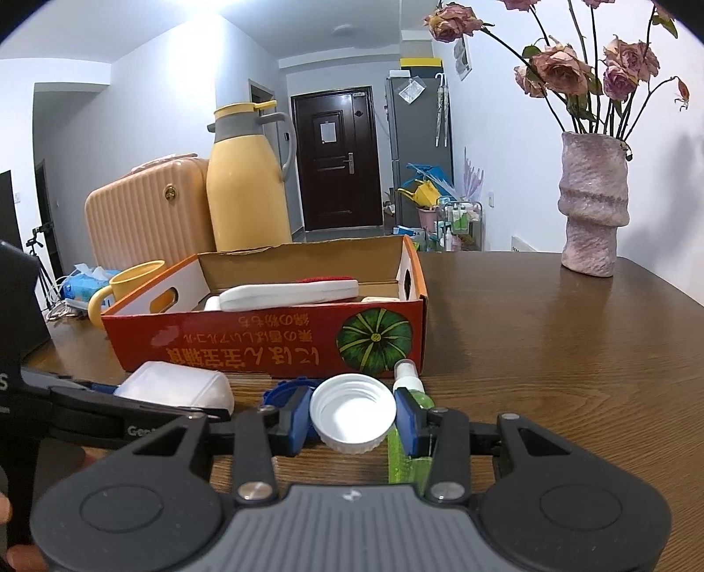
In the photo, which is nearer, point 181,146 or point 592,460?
point 592,460

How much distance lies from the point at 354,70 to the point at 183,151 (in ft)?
9.146

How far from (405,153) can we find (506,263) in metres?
2.576

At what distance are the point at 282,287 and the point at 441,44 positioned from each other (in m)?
3.244

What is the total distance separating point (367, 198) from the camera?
4.425m

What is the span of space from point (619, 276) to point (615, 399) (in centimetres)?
37.8

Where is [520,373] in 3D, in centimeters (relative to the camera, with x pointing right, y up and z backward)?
(14.5, -4.8, -25.5)

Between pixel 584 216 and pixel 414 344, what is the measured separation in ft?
1.316

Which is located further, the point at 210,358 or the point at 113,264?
the point at 113,264

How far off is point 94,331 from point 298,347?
413 millimetres

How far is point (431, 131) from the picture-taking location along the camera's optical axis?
8.384ft

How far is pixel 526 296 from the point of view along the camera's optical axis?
0.396m

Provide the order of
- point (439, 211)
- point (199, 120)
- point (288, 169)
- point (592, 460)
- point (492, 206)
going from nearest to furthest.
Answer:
point (592, 460) → point (288, 169) → point (492, 206) → point (439, 211) → point (199, 120)

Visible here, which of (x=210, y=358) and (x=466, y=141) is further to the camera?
(x=466, y=141)

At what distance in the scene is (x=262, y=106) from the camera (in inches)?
17.87

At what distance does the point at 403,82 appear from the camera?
2.363 m

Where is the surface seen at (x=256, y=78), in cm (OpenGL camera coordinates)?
(-111.2, 276.2, -291.4)

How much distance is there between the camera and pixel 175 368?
23.2cm

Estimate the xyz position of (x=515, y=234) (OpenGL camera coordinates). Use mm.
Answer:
(755, 392, -1358)

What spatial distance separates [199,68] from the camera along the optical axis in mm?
2016

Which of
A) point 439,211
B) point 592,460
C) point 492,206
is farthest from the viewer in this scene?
point 439,211

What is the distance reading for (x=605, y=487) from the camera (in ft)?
0.150

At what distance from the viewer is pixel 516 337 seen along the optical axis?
309 mm
